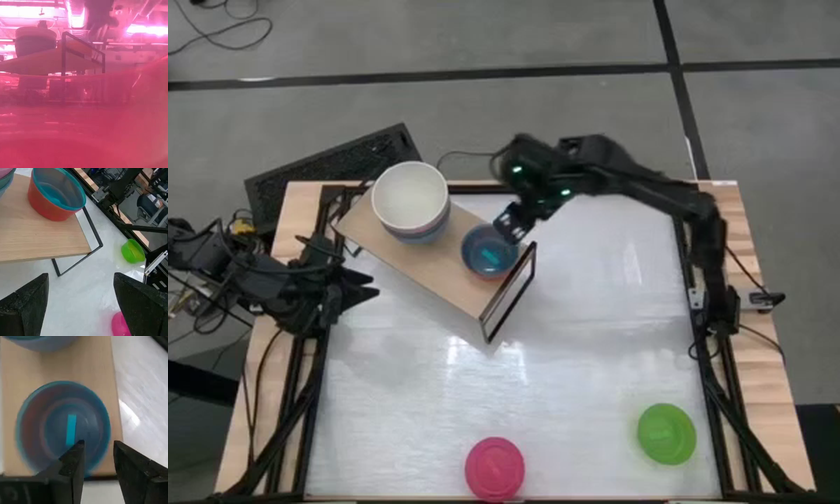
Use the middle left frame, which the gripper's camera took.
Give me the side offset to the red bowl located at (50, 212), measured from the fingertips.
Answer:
4.3 centimeters left
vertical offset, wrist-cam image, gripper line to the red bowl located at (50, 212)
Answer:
3.1 centimeters up
